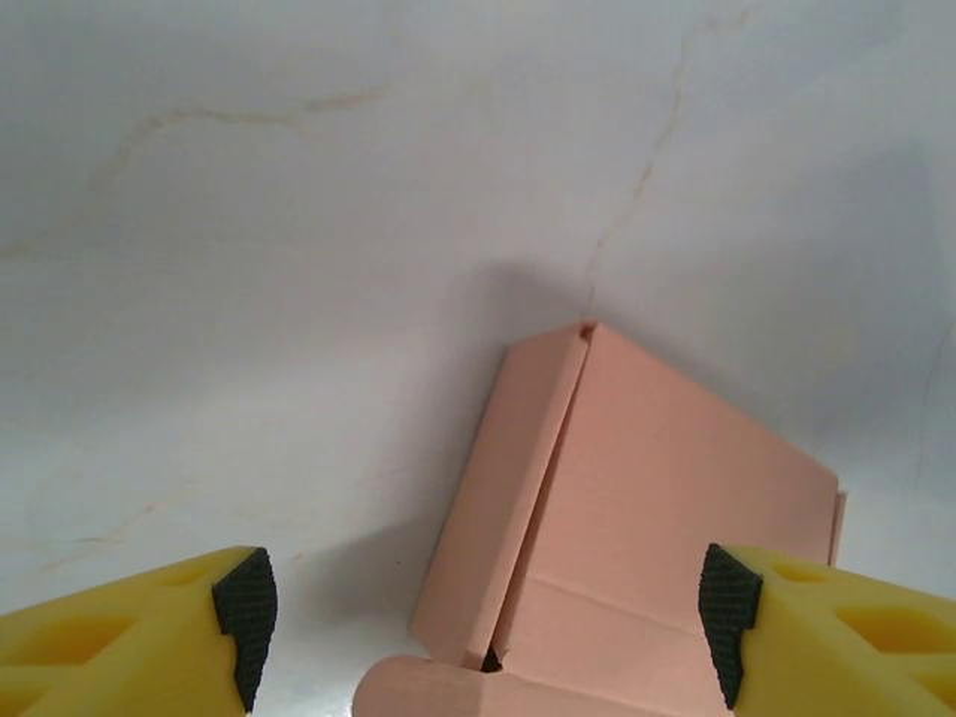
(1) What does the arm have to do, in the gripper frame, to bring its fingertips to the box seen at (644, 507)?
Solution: Right by 4.9 centimetres; down by 4.9 centimetres; forward by 7.5 centimetres.
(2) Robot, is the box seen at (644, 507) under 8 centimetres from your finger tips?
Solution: No.
